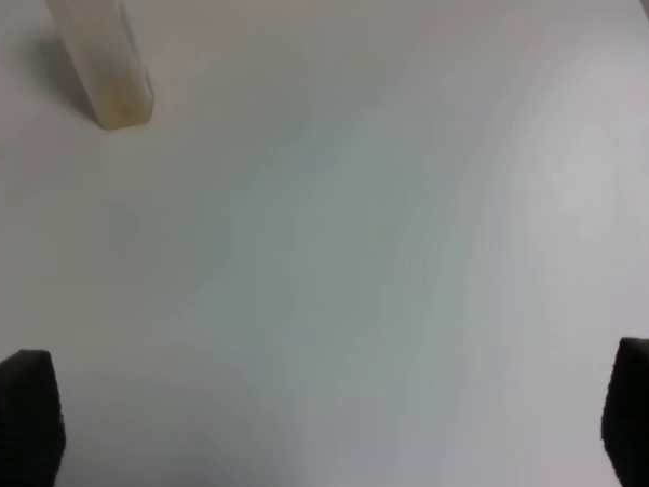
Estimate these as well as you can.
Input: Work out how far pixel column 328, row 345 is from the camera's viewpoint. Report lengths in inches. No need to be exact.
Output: Looks like 15 inches.
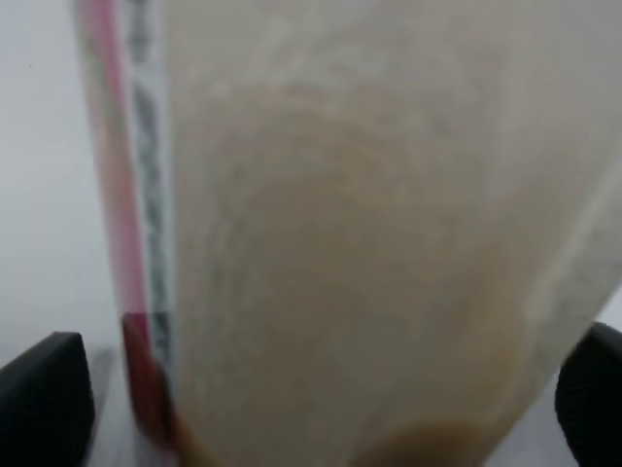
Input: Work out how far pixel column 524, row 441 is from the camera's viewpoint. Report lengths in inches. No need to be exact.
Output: Looks like 6 inches.
